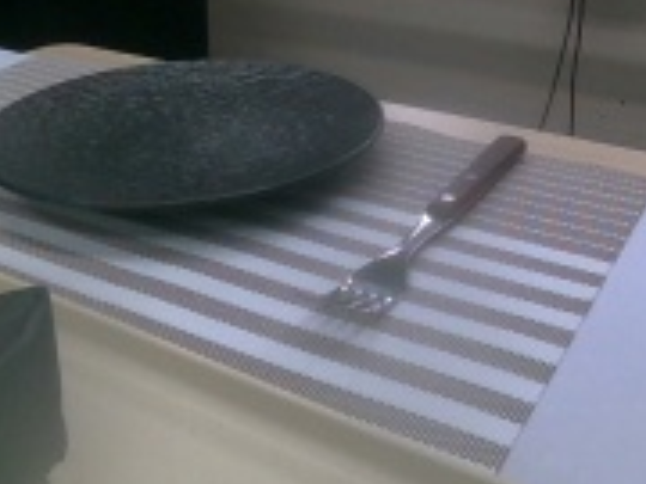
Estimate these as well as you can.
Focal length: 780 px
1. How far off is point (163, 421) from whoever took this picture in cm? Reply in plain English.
23.5 centimetres, roughly.
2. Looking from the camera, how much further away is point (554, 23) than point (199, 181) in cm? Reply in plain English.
It's 105.6 centimetres deeper.
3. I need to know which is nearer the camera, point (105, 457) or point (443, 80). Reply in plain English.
Point (105, 457) is the nearer one.
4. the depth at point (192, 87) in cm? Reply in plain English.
Somewhere near 47.7 centimetres.
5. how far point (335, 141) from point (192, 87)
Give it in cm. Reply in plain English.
Around 12.7 centimetres.
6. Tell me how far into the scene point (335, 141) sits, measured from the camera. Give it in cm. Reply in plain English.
Depth: 39.4 centimetres.
